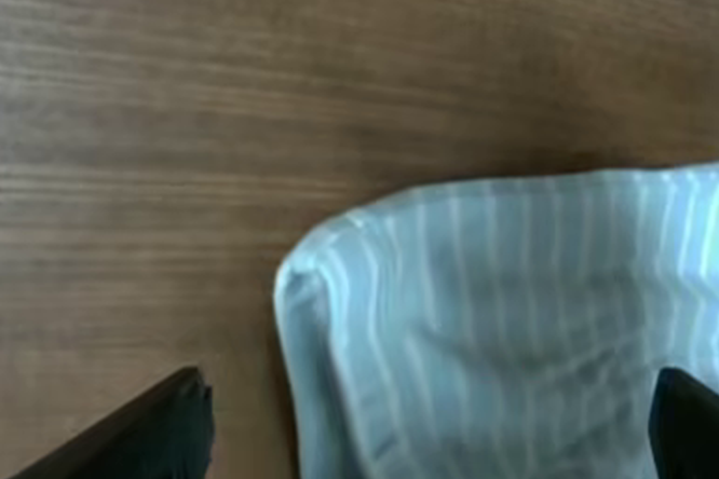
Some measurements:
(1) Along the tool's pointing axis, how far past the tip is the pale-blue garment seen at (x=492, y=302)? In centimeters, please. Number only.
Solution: 7.4
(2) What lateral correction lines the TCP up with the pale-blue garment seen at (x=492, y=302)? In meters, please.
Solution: right: 0.017
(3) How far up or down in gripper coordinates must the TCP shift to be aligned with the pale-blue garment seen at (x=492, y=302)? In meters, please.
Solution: down: 0.038
